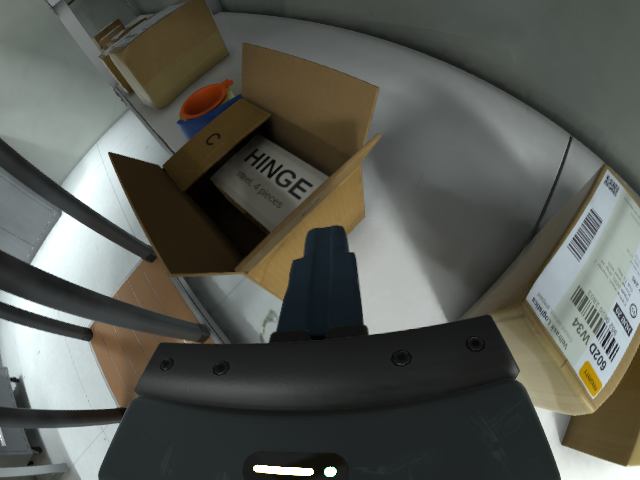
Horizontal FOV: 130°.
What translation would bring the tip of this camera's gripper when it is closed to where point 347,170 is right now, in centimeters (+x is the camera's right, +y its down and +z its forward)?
(1.3, -5.0, 2.4)

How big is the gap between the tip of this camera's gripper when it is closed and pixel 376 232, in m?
0.160

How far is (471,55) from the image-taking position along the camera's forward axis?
37.2 centimetres

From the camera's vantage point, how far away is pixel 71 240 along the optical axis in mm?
1365

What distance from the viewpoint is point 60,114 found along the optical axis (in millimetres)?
1366

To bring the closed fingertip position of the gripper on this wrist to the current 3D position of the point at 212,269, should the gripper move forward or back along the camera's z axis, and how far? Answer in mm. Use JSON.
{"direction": "forward", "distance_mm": 20}

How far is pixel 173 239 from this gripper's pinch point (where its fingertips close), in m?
0.106

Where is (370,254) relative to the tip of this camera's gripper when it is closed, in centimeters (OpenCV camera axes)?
(4.8, 1.0, 14.1)

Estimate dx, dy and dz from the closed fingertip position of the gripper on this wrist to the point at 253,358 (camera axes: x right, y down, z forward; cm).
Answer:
(-2.2, 2.4, -9.0)

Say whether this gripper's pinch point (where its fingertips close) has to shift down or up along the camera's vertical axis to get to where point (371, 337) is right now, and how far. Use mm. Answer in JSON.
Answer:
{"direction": "down", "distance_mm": 18}

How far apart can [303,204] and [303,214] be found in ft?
0.098

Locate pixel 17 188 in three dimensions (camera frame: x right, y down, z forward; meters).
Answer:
(-2.072, -0.353, 1.091)

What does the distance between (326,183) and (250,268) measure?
0.078 meters

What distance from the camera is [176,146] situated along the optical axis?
43.0 centimetres

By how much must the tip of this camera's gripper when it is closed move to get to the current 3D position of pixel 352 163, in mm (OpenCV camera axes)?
(15, -52, 12)

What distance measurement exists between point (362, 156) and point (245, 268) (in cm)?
10.4

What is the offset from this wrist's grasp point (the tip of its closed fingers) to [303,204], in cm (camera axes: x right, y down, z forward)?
(-1.4, -2.5, 0.1)

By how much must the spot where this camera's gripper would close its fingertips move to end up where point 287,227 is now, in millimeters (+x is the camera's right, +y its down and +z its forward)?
(-25, -13, 14)

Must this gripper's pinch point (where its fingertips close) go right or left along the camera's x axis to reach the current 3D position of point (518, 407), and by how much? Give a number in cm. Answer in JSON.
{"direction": "right", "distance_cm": 3.2}

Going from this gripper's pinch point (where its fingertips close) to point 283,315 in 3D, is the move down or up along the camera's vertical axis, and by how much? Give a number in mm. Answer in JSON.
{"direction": "down", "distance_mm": 20}
